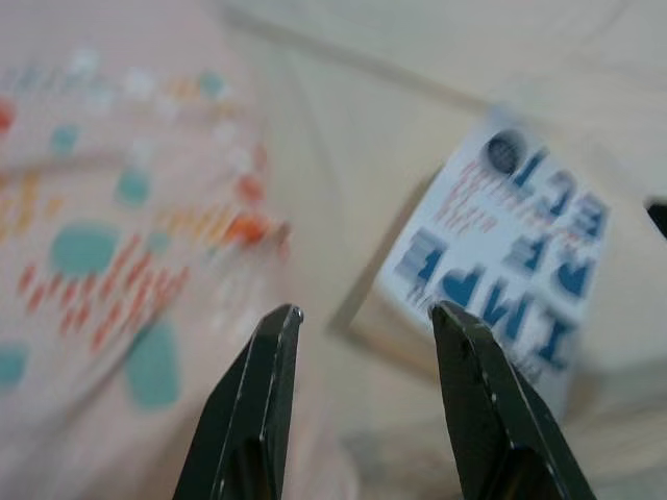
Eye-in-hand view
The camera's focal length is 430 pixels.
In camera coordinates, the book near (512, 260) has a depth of three hundred ten millimetres.
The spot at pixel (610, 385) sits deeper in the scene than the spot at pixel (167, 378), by one hundred one millimetres.
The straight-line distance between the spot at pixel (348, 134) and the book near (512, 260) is two hundred twelve millimetres.
